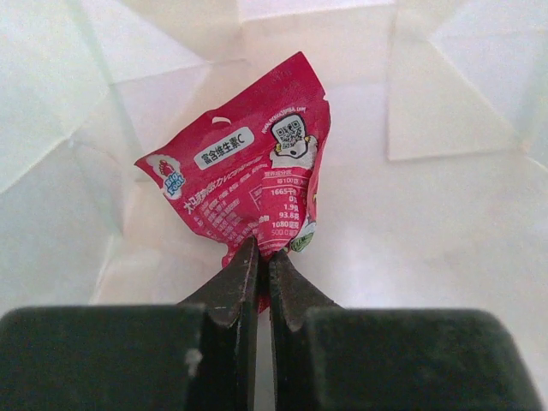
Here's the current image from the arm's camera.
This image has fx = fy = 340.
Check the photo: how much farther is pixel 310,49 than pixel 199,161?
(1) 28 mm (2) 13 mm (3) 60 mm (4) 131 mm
3
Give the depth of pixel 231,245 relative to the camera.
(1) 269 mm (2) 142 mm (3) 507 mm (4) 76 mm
2
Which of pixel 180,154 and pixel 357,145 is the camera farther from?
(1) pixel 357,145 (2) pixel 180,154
1
